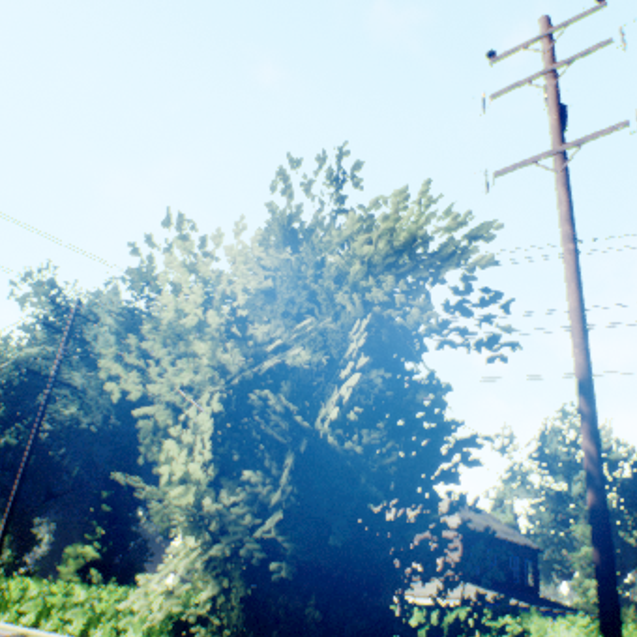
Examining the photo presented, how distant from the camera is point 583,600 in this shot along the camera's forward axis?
7186 centimetres

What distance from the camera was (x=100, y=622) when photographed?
1442 inches

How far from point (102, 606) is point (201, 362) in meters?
38.0

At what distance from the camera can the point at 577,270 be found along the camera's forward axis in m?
7.81

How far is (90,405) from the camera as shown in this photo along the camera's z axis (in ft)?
214

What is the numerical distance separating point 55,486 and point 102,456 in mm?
6399

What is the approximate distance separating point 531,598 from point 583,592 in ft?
138

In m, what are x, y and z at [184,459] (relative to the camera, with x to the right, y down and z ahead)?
(-0.91, 0.97, 4.21)

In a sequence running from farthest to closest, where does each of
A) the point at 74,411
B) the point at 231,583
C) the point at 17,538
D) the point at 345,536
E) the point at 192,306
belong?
the point at 17,538, the point at 74,411, the point at 231,583, the point at 192,306, the point at 345,536

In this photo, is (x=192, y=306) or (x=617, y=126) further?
(x=617, y=126)

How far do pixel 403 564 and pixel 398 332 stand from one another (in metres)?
2.36

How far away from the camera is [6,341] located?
226 ft

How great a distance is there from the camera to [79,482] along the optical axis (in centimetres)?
7108

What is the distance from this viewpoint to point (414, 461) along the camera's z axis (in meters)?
5.06

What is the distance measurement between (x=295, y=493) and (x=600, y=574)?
381 centimetres

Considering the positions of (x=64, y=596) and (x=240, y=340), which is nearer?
(x=240, y=340)

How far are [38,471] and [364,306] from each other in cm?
7453

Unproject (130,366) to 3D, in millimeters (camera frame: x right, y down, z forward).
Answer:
(-20095, 5092, 65706)

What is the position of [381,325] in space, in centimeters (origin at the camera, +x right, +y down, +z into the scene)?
(64, 6, 602)

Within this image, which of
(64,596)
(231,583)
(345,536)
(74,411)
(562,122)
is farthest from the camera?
(74,411)

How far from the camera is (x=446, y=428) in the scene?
16.3 feet

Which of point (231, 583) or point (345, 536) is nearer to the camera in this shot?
point (345, 536)

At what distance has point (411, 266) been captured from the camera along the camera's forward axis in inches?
237
